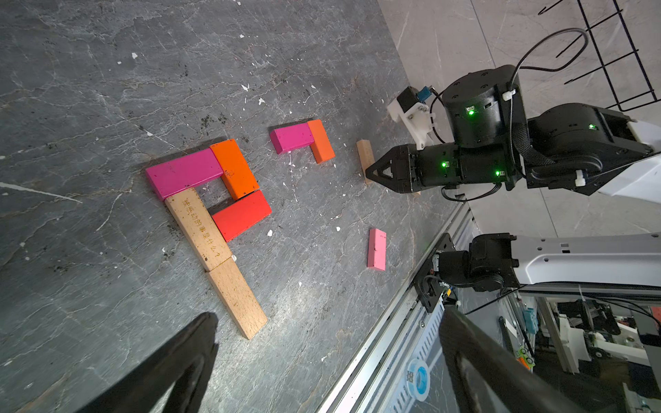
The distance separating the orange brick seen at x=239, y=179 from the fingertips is 20 centimetres.
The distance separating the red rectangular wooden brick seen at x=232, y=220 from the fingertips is 17 centimetres.
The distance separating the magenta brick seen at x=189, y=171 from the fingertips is 20 centimetres.
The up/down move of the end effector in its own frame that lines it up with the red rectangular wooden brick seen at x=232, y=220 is 4 centimetres down.
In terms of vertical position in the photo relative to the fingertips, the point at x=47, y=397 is further down.
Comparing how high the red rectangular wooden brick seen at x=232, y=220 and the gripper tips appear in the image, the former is higher.
